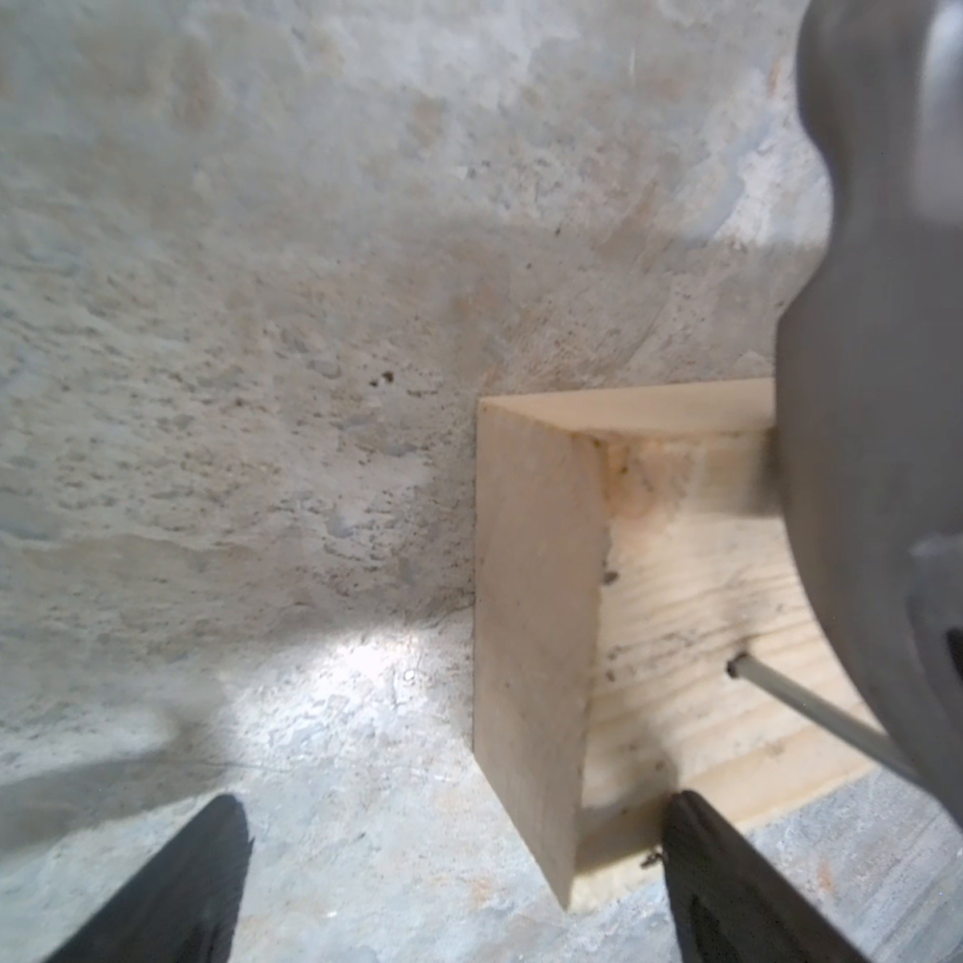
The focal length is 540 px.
sideways offset of the wooden block at pixel [635, 566] from fingertips (mm; positive means right) ... 24
tool-frame up/down offset to the wooden block at pixel [635, 566] (mm; use signs: + is up) ... 49
the wooden block at pixel [635, 566] z distance from camera (mm) ... 72
